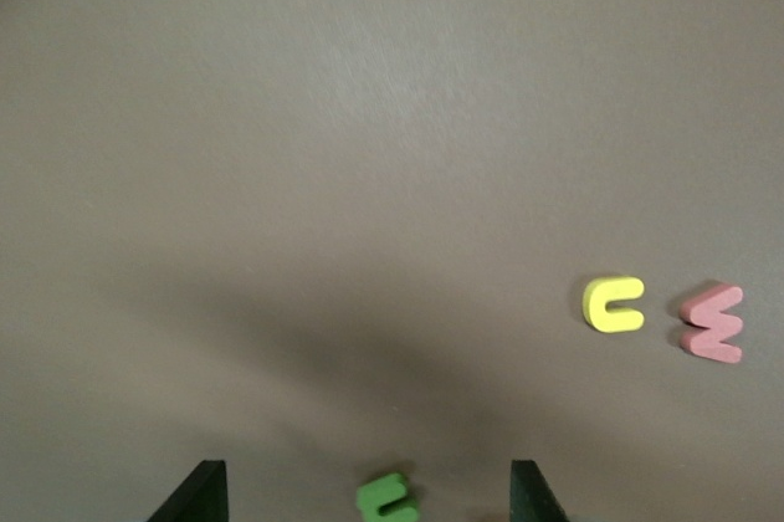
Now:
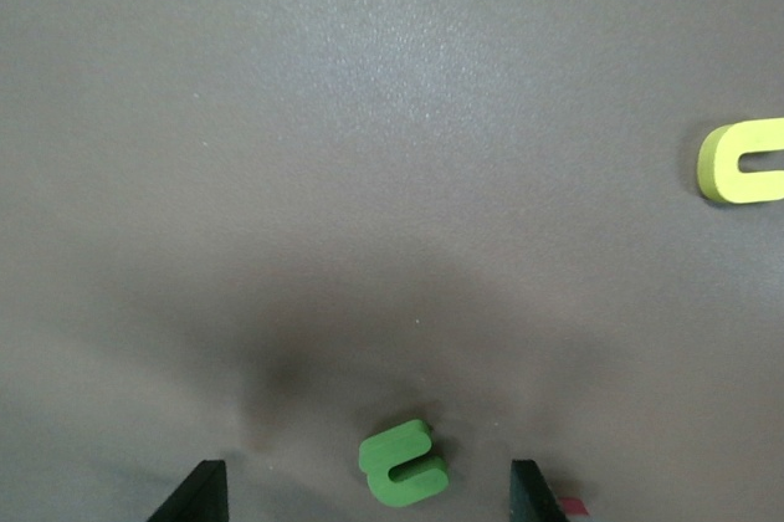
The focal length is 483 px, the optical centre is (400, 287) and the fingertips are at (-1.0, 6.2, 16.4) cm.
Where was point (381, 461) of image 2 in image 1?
[372, 502]
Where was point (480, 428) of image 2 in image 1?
[440, 479]
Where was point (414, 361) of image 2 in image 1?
[394, 434]
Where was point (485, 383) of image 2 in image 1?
[443, 449]
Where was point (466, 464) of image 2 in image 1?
[431, 503]
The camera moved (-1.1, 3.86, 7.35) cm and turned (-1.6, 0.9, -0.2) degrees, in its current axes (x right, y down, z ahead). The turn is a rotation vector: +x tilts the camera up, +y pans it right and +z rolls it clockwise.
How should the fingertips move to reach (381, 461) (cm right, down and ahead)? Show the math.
In image 1: (372, 502)
Lens distortion: small
With the camera's turn undone = (372, 502) rotated by (1.6, -0.9, 0.2) degrees = (364, 486)
Parallax in y = 486 - 461 = 25 px
Pixels from centre = 486 - 287 = 199 px
Depth = (focal length * move down - pixels from centre * move ahead) / parallax = (483 * 3.86 - 199 * 7.35) / 25 = (1864.38 - 1462.65) / 25 = 401.73 / 25 = 16.1 cm
Right of the camera = (x - centre x) * depth / focal length = (381 - 400) * 16.1 / 483 = -0.6 cm
Down from the camera = (y - centre y) * depth / focal length = (461 - 287) * 16.1 / 483 = 5.8 cm
From the fingertips = (right, down, depth) - fingertips = (-0.6, 5.8, 16.1) - (-1.0, 6.2, 16.4) = (0.4, -0.4, -0.3) cm
Would the fingertips close on that exact spot? yes
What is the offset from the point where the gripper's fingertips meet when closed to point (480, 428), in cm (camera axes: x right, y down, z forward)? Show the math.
In image 1: (440, 479)
Lens distortion: small
With the camera's turn undone = (440, 479) rotated by (1.6, -0.9, 0.2) degrees = (431, 463)
Parallax in x = 431 - 480 = -49 px
Pixels from centre = 431 - 400 = 31 px
Depth = (focal length * move right - pixels from centre * move ahead) / parallax = (483 * (-1.1) - 31 * 7.35) / (-49) = (-531.3 - 227.85) / (-49) = -759.15 / (-49) = 15.5 cm
Right of the camera = (x - centre x) * depth / focal length = (480 - 400) * 15.5 / 483 = 2.6 cm
Down from the camera = (y - centre y) * depth / focal length = (428 - 287) * 15.5 / 483 = 4.5 cm
From the fingertips = (right, down, depth) - fingertips = (2.6, 4.5, 15.5) - (-1.0, 6.2, 16.4) = (3.6, -1.7, -0.9) cm
Would the fingertips close on that exact spot? maybe
